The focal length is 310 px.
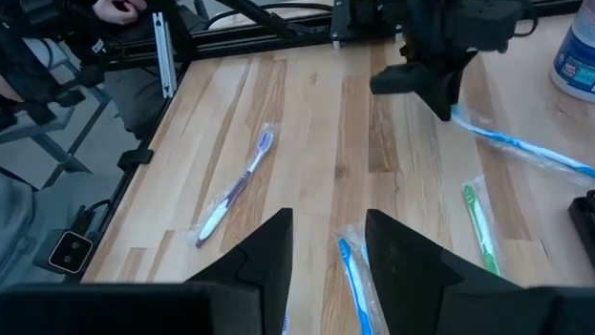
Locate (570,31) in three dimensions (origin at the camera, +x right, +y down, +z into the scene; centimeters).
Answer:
(32.7, -16.2, 36.6)

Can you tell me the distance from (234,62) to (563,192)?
54.9 centimetres

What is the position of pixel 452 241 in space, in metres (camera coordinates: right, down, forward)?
(0.163, 0.078, 0.322)

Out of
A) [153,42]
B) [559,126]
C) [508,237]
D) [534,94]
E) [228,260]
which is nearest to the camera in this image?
[228,260]

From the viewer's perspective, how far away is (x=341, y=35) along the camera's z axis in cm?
54.1

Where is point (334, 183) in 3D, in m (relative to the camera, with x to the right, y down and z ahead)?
(0.048, 0.021, 0.397)

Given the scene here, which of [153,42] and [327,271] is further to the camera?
[153,42]

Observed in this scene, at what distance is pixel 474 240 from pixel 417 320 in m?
0.298

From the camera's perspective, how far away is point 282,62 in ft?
1.882

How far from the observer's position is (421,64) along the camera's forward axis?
0.314 meters

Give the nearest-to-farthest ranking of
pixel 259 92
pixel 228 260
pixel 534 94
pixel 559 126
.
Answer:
1. pixel 228 260
2. pixel 559 126
3. pixel 534 94
4. pixel 259 92

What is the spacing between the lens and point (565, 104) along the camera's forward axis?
38.5 cm

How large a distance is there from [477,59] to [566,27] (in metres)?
0.141

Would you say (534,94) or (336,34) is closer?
(534,94)

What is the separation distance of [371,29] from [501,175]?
0.329 meters

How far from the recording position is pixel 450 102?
374mm

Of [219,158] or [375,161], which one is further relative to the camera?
[219,158]

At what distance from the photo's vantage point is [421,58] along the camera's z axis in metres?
0.344

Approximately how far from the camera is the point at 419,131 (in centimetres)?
41.4

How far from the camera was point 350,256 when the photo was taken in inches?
13.20

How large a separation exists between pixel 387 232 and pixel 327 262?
0.271m

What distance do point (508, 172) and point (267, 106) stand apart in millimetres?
350

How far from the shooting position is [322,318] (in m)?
0.309
